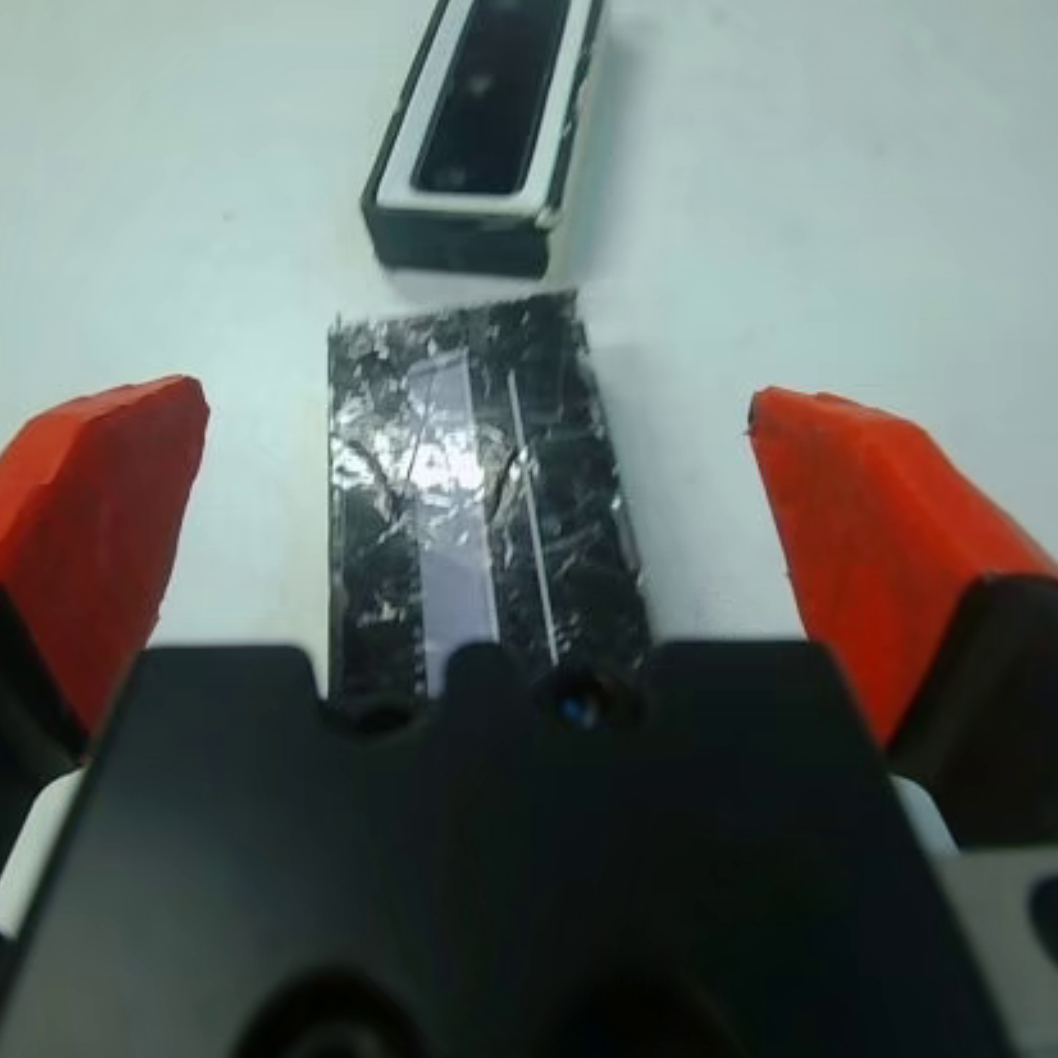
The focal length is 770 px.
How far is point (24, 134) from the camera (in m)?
0.256
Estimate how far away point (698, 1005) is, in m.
0.041
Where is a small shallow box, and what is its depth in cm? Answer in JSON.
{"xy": [475, 160], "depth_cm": 18.8}
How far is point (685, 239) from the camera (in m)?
0.200
